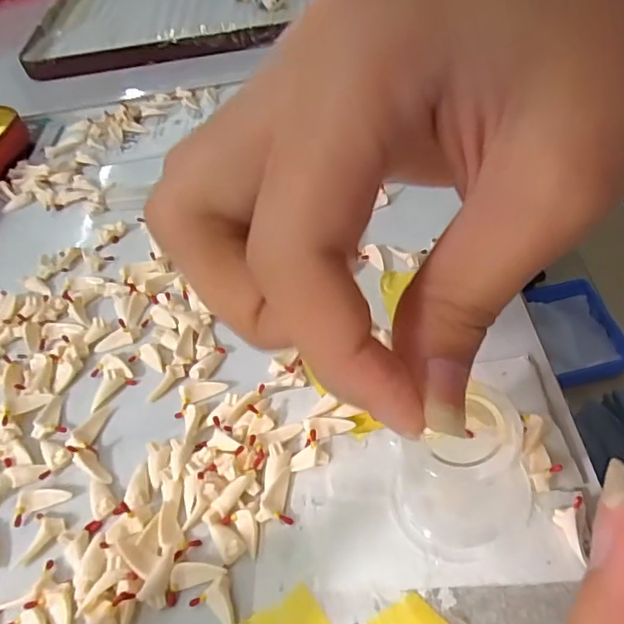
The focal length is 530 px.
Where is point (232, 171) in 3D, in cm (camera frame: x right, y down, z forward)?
(-1.3, -2.5, 10.2)

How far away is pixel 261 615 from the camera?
0.441 ft

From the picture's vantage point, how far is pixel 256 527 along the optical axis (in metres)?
0.150

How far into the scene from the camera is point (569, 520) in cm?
12.2

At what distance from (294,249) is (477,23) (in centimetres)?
4.7

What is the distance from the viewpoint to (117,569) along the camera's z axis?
149 mm

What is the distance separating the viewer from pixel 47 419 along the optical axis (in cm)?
19.8

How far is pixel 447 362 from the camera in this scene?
104 millimetres

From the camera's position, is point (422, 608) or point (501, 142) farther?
point (422, 608)

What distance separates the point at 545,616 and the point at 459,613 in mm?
21

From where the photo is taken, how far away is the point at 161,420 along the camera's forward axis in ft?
0.620

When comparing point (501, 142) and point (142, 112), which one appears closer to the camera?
point (501, 142)

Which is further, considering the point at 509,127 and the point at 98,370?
the point at 98,370

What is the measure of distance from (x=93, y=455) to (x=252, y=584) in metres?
0.071

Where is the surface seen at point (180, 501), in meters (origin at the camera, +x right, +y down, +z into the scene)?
(-0.036, 0.057, 0.162)

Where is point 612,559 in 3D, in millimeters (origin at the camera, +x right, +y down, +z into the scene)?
(44, 36, 68)

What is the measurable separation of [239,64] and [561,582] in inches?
14.94

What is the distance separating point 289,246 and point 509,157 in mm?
42

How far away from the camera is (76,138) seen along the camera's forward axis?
0.339 metres

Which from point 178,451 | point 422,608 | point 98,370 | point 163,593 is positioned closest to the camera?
point 422,608

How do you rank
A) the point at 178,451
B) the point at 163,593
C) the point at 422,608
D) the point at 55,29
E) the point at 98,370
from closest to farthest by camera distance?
the point at 422,608 → the point at 163,593 → the point at 178,451 → the point at 98,370 → the point at 55,29

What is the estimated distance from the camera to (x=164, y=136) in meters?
0.332

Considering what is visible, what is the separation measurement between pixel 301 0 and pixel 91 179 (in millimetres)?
245
